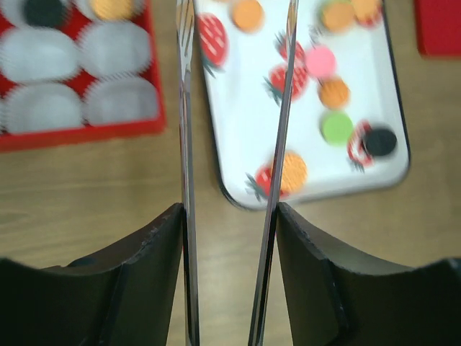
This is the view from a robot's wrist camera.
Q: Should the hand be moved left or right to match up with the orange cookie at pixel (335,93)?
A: right
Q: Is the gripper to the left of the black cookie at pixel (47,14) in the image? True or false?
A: false
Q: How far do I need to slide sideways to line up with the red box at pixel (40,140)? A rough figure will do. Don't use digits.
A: left by twenty centimetres
